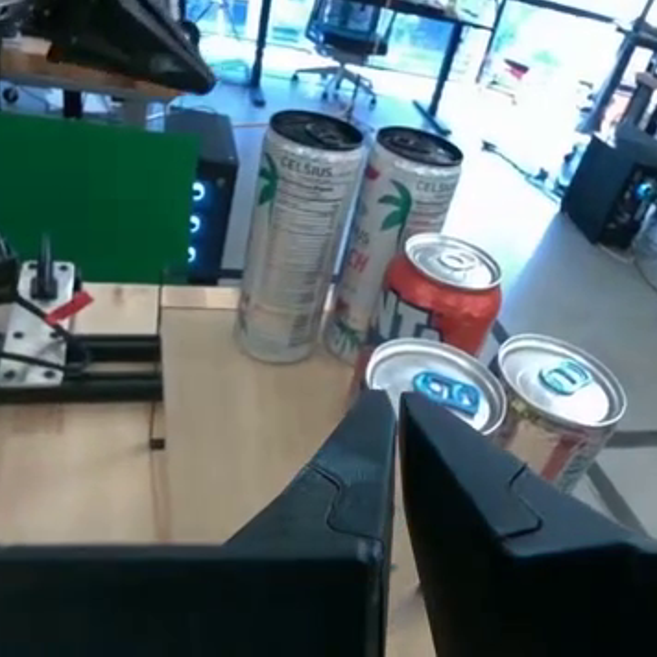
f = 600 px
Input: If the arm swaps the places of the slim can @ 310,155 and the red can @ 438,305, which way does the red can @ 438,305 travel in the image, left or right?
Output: left
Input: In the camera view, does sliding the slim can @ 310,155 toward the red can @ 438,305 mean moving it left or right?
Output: right
